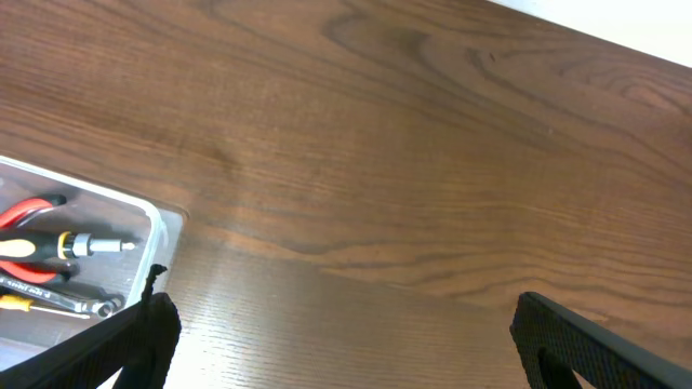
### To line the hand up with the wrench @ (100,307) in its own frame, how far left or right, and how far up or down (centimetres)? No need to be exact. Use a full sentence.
To line the gripper up with the wrench @ (100,307) in its own frame, it should move 24 cm to the left and 17 cm down.

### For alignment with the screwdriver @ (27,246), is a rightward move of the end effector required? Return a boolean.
false

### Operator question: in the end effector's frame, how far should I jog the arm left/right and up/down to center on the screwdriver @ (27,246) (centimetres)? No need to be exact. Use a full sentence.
The sideways and vertical offset from the gripper's axis to the screwdriver @ (27,246) is 30 cm to the left and 12 cm down.

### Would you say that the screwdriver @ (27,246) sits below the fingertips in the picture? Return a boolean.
False.

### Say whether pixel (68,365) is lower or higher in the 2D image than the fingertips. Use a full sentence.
In the 2D image, pixel (68,365) appears lower than the fingertips.

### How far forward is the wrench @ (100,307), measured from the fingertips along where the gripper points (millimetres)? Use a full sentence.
In the pointing direction, the distance still to close between the jaws and the wrench @ (100,307) is 189 mm.

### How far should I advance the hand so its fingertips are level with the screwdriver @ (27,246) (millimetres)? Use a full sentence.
Along where the gripper points, the separation between its tips and the screwdriver @ (27,246) is 209 mm.

